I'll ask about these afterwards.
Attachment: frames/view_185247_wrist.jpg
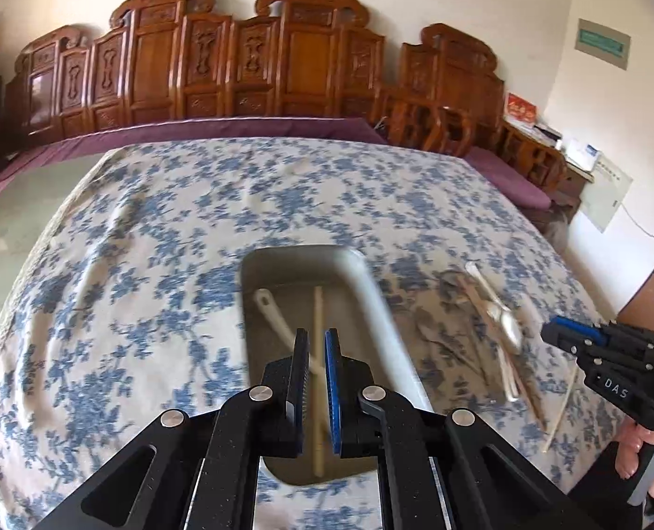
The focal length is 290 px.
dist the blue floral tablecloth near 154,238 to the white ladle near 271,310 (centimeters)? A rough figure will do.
20

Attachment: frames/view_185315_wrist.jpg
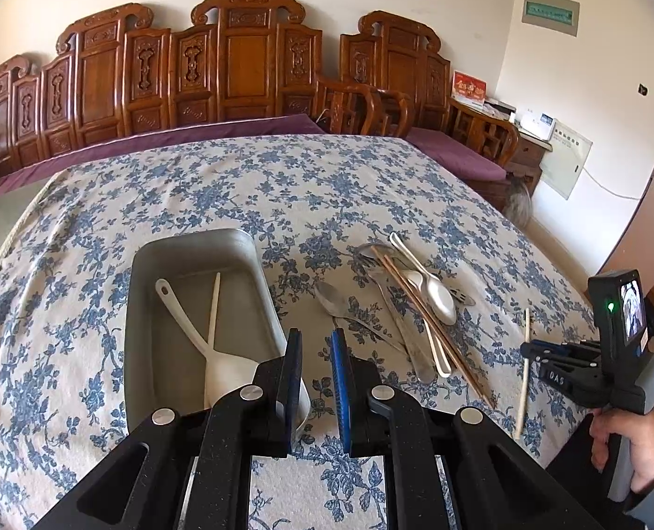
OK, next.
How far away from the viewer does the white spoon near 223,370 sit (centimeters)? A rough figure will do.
21

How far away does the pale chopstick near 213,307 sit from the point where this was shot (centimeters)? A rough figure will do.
26

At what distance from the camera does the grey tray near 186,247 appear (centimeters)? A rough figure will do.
27

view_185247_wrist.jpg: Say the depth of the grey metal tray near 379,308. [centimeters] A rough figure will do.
25

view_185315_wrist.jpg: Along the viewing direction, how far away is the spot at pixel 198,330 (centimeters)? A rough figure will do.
25

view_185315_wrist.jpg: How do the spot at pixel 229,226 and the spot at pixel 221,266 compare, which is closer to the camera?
spot at pixel 221,266

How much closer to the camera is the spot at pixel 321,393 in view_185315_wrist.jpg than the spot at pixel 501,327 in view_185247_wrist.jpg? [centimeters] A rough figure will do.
9

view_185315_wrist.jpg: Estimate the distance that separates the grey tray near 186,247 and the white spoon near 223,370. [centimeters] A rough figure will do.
13

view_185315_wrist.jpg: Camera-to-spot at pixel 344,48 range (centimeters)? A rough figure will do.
111

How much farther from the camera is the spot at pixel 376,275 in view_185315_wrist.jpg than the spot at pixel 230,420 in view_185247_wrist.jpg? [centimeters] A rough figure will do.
27

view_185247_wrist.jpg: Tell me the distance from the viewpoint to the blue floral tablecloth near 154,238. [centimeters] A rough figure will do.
33

